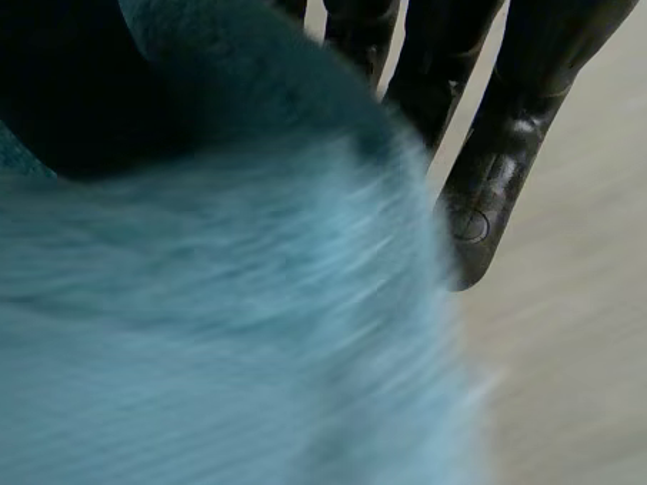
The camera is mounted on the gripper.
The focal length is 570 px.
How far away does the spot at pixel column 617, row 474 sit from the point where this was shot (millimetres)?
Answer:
About 577 mm.
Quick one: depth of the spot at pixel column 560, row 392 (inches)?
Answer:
It's 22.5 in away.
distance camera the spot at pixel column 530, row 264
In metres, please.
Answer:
Close to 0.571 m.
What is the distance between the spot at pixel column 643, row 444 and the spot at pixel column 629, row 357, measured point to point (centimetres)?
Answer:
It's about 9.1 cm.
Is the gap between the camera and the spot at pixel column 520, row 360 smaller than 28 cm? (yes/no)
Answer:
No
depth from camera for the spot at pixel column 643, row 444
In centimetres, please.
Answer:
Close to 58.2 cm.
